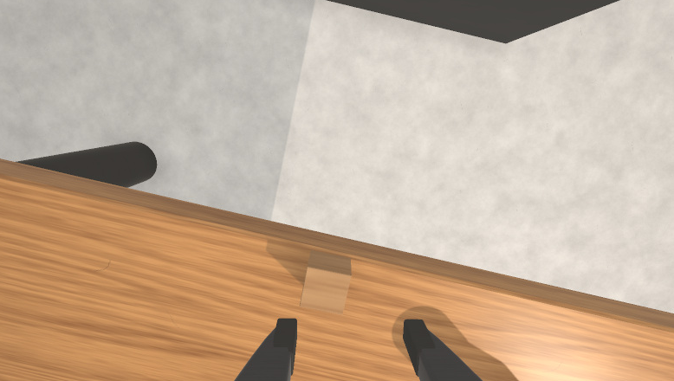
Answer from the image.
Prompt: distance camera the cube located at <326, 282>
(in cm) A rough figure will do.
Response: Approx. 20cm

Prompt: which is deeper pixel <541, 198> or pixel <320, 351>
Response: Pixel <541, 198>

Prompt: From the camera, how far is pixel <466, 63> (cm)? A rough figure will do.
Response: Approx. 77cm

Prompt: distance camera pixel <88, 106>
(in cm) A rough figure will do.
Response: Approx. 80cm

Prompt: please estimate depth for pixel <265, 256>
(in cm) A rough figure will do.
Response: Approx. 22cm

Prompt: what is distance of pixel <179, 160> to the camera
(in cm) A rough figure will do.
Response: Approx. 82cm

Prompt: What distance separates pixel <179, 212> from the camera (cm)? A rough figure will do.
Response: Approx. 22cm

